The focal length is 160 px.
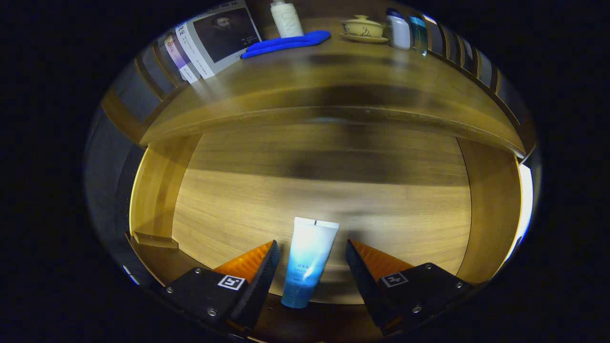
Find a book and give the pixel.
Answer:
[221, 38]

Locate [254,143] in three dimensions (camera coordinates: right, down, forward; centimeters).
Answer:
(-8.5, -6.2, 22.9)

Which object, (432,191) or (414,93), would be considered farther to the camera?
(432,191)

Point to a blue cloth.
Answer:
(286, 44)

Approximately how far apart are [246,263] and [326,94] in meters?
0.143

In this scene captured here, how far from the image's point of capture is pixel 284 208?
0.590ft

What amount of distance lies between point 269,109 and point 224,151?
0.649 ft

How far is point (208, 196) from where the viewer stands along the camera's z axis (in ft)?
0.668

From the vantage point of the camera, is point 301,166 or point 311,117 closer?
point 311,117

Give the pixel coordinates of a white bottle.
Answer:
[286, 19]

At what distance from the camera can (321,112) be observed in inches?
2.94

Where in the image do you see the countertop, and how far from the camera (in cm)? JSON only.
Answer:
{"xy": [333, 81], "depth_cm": 8.3}

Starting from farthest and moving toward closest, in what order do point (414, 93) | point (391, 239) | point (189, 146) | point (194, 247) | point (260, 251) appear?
point (189, 146) → point (194, 247) → point (391, 239) → point (260, 251) → point (414, 93)

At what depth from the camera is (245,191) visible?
19.8cm

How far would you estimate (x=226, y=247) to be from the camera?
16.7 cm

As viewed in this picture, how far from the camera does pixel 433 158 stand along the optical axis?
169mm

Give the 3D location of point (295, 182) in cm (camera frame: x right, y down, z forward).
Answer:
(-1.6, 0.6, 19.1)

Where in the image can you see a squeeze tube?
(307, 260)

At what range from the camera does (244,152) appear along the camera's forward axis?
0.226m

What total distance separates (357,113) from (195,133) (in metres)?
0.123

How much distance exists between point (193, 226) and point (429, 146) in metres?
0.391

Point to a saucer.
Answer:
(365, 39)

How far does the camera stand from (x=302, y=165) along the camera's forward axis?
199 millimetres
